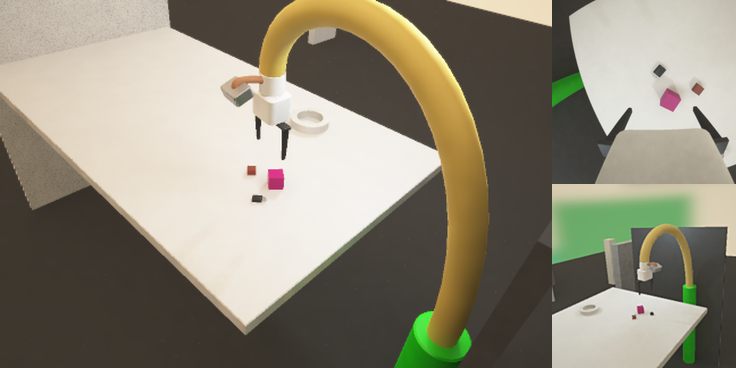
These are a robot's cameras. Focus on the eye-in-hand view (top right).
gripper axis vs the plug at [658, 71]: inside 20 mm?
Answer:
no
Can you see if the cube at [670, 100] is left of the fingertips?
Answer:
no
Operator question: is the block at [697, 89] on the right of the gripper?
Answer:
yes
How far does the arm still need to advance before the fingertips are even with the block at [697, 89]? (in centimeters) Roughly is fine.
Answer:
11 cm
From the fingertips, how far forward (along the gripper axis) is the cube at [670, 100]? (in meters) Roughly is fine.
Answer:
0.09 m
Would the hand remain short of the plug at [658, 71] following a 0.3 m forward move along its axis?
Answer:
no
